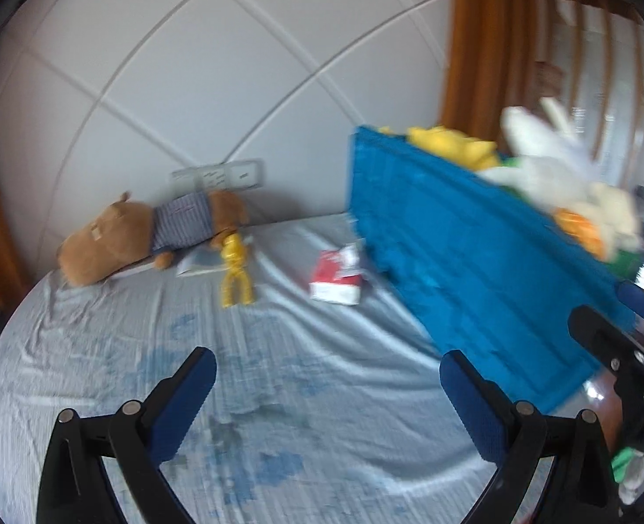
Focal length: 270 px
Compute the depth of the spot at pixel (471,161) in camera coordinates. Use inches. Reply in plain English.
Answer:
The camera sees the spot at pixel (471,161) at a depth of 18.1 in.
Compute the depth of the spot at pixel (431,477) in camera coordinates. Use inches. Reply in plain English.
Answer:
The camera sees the spot at pixel (431,477) at a depth of 9.8 in.
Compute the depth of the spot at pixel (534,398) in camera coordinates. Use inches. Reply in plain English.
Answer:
The camera sees the spot at pixel (534,398) at a depth of 7.5 in.
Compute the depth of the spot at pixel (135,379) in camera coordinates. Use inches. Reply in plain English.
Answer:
The camera sees the spot at pixel (135,379) at a depth of 13.1 in.
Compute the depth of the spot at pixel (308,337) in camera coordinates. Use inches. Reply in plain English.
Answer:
The camera sees the spot at pixel (308,337) at a depth of 17.5 in.
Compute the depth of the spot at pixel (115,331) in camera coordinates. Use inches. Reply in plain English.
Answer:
The camera sees the spot at pixel (115,331) at a depth of 15.8 in.
